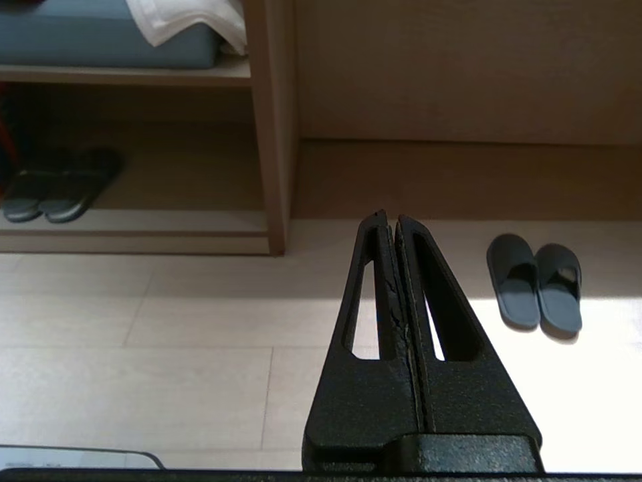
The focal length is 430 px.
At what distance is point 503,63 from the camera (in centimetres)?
121.1

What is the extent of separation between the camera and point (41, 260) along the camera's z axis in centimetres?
103.1

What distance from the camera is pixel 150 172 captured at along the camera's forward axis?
3.767 ft

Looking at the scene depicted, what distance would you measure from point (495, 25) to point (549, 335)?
84.3 centimetres

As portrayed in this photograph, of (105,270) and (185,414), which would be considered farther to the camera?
(105,270)

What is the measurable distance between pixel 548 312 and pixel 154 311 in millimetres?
821

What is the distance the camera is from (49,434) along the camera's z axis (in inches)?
29.34

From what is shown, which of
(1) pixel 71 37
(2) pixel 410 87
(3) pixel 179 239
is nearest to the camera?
(1) pixel 71 37

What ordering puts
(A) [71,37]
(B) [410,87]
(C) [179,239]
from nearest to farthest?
(A) [71,37] → (C) [179,239] → (B) [410,87]

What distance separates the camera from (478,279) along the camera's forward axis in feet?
3.17

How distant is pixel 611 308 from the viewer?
35.15 inches

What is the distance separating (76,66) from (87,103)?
616 mm

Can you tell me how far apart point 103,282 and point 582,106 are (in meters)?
1.42

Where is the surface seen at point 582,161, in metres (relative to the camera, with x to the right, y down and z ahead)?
(0.831, -0.253, 1.298)

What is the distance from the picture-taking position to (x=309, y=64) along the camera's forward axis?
1.25 m

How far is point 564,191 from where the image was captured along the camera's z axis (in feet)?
3.90

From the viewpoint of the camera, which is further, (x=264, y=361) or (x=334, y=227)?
(x=334, y=227)

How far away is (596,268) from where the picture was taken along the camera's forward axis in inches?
38.57

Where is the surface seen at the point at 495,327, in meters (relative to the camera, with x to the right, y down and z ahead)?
(0.363, 0.181, 0.868)

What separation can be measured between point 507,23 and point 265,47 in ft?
2.60

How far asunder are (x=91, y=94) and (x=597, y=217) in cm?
146.9

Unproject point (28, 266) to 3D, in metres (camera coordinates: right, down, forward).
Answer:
(-0.655, 0.058, 1.018)
